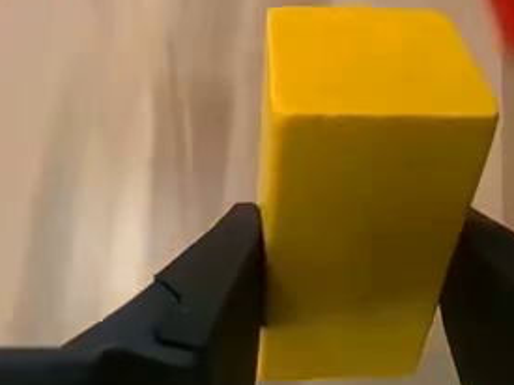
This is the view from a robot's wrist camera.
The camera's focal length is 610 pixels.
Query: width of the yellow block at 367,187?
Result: about 2.9 centimetres
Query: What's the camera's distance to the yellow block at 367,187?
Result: about 8.1 centimetres
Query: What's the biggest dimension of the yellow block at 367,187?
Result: about 6.2 centimetres
